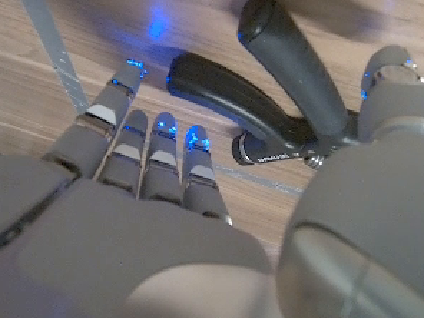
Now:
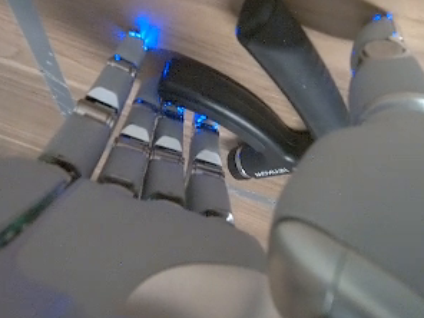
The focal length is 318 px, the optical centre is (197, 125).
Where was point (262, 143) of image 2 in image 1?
[264, 132]
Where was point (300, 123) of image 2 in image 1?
[297, 112]
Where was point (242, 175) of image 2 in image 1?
[246, 161]
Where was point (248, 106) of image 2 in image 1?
[250, 98]
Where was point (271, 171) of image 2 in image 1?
[273, 157]
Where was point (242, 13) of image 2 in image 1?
[243, 16]
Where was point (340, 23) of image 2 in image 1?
[331, 20]
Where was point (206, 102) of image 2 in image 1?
[210, 95]
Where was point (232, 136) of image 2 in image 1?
[236, 125]
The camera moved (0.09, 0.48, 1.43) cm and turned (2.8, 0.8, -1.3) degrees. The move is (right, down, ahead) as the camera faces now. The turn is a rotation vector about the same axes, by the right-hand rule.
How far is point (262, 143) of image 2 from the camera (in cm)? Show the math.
In image 1: (264, 132)
Lens distortion: small
Corrected for the turn = (264, 132) rotated by (-2.8, -0.8, 1.3) degrees = (259, 149)
Parallax in y = 149 - 143 = 6 px, too small to triangulate
Depth by eye ≈ 18.1 cm
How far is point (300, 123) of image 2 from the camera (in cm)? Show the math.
In image 1: (297, 112)
Lens distortion: small
Corrected for the turn = (297, 112) rotated by (-2.8, -0.8, 1.3) degrees = (292, 130)
Parallax in x = 292 - 300 = -8 px, too small to triangulate
Depth by eye ≈ 19.2 cm
